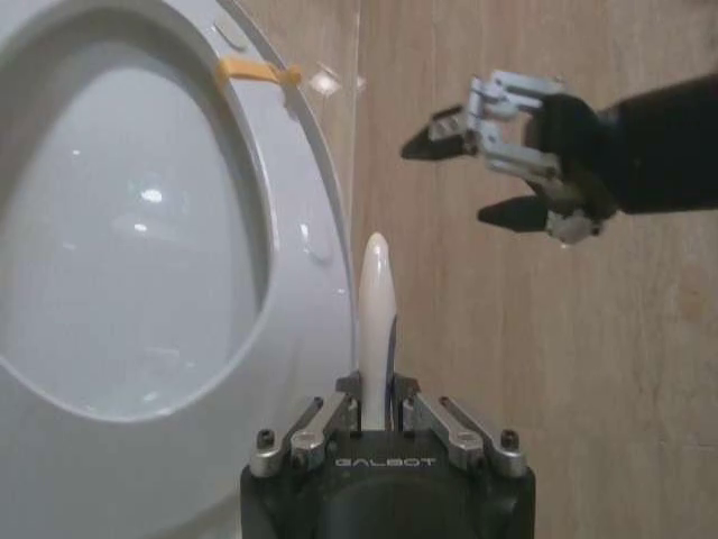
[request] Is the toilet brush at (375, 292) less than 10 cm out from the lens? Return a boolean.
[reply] false
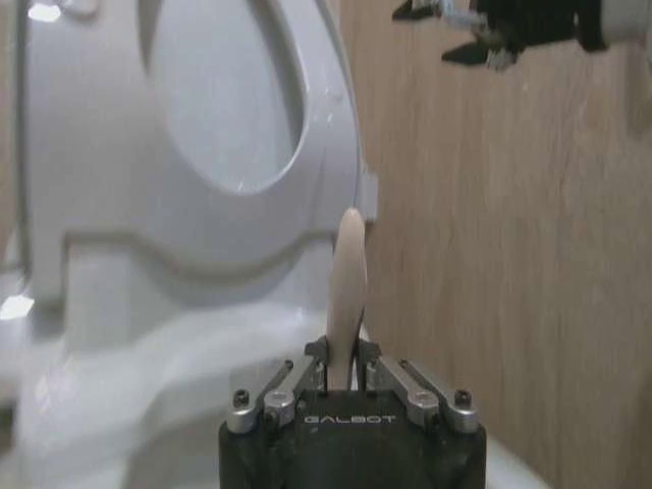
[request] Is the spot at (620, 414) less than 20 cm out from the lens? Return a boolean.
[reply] false
